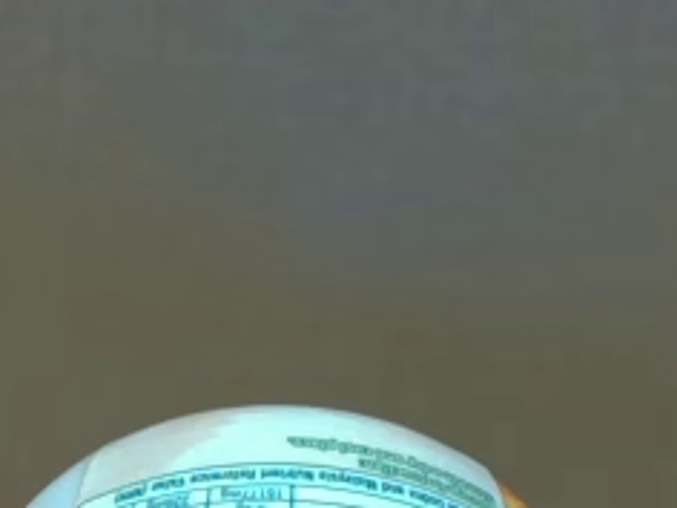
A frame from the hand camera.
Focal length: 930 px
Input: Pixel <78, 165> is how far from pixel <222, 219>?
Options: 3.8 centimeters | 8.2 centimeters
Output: 3.8 centimeters
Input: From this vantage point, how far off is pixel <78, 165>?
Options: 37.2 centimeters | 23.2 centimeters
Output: 23.2 centimeters
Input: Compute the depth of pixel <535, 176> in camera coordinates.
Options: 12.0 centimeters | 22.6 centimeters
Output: 22.6 centimeters
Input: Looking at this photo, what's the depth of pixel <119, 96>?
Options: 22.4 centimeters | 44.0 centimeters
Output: 22.4 centimeters
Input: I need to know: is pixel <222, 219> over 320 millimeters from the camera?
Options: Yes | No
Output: No
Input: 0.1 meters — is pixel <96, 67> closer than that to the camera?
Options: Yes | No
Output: No
